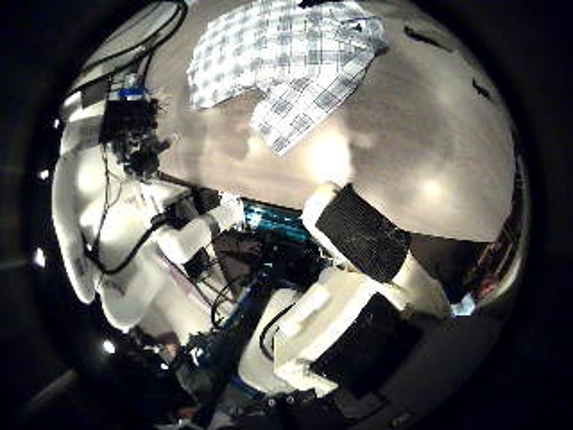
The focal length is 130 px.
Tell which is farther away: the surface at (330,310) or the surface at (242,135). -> surface at (242,135)
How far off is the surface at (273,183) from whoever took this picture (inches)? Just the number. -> 13
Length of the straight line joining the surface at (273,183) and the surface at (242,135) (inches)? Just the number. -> 6
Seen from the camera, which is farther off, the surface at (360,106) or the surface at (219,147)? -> surface at (219,147)
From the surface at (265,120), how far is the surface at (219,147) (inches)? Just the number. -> 7
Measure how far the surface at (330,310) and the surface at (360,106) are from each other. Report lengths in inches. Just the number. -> 14
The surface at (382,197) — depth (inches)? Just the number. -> 9
